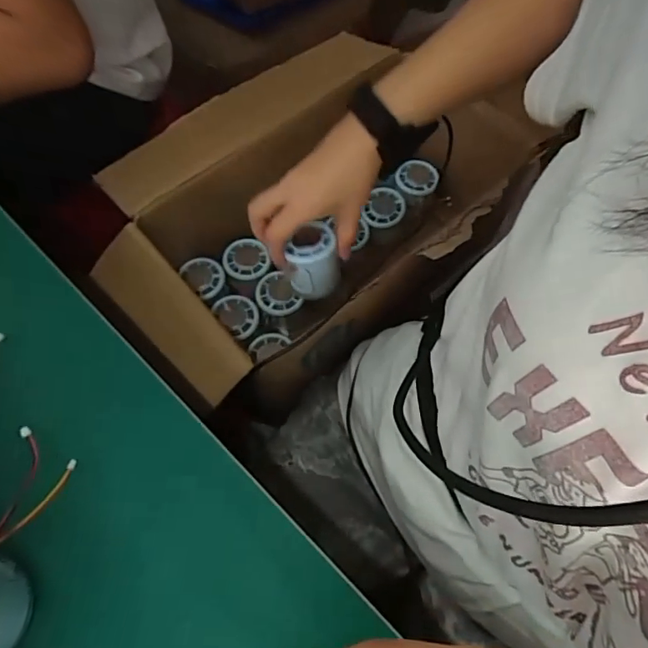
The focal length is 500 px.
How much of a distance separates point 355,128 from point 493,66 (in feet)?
0.365

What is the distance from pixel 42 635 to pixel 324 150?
0.385m

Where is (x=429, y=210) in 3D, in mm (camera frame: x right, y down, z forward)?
(142, -152, 667)

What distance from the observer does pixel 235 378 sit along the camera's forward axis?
0.423 m

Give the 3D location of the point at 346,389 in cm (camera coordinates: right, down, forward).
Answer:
(2.3, 6.6, 49.5)

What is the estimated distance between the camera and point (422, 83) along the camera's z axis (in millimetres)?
378

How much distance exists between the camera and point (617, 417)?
0.176 m

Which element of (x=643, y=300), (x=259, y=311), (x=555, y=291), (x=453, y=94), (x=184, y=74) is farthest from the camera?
(x=184, y=74)

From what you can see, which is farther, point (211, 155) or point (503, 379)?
point (211, 155)

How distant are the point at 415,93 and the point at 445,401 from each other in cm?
23.5

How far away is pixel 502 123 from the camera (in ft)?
1.791

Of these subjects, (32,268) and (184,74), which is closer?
(32,268)

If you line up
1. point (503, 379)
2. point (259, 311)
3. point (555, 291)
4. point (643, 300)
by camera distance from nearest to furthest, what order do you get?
point (643, 300), point (555, 291), point (503, 379), point (259, 311)

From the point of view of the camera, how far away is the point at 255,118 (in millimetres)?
596

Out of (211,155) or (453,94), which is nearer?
(453,94)

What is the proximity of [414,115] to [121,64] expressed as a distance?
17.07 inches

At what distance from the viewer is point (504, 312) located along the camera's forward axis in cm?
21.4

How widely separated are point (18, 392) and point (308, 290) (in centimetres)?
26.2

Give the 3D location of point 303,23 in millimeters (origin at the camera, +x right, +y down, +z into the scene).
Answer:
(-42, -623, 1029)

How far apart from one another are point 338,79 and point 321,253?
0.257 metres

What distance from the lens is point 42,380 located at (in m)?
0.372

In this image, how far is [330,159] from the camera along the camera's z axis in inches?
16.38

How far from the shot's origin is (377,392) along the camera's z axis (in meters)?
0.434
